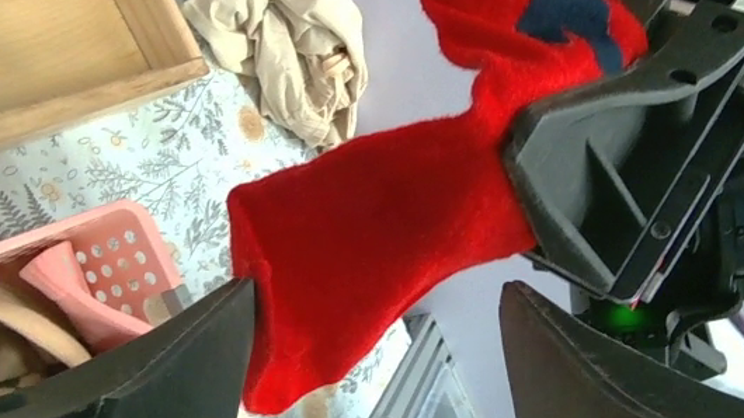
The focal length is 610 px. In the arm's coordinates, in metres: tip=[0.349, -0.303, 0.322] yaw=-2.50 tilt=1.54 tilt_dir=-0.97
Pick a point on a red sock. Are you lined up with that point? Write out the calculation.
Red sock: pixel (369, 220)
Spot straight below the gripper: (379, 288)
Error right in the picture: about -0.015 m
Error up in the picture: about 0.009 m
Picture right, in the arm's axes = (cos(yaw), sin(yaw)) = (cos(-2.50), sin(-2.50)) = (-0.801, -0.598)
Picture up, in the arm's axes = (-sin(yaw), cos(yaw)) = (0.598, -0.801)
Move = error right * picture right + error up * picture up = -0.015 * (-0.801, -0.598) + 0.009 * (0.598, -0.801) = (0.017, 0.002) m
New position = tip + move = (0.349, -0.303) + (0.017, 0.002) = (0.366, -0.301) m
Length of the move = sqrt(0.017^2 + 0.002^2) = 0.017 m
Lined up (within 0.02 m)? 0.017 < 0.02, so yes
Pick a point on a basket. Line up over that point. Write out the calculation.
Basket: pixel (129, 270)
Spot straight below the gripper: (379, 288)
Error right in the picture: about 0.083 m (measured parallel to the ground, though from here the point appears left of the landing spot)
Error up in the picture: about 0.131 m
Picture right, in the arm's axes = (cos(yaw), sin(yaw)) = (cos(-2.50), sin(-2.50)) = (-0.801, -0.598)
Picture up, in the arm's axes = (-sin(yaw), cos(yaw)) = (0.598, -0.801)
Move = error right * picture right + error up * picture up = 0.083 * (-0.801, -0.598) + 0.131 * (0.598, -0.801) = (0.012, -0.155) m
New position = tip + move = (0.349, -0.303) + (0.012, -0.155) = (0.361, -0.458) m
Length of the move = sqrt(0.012^2 + (-0.155)^2) = 0.155 m
Already lined up (within 0.02 m)? 0.155 >= 0.02, so no
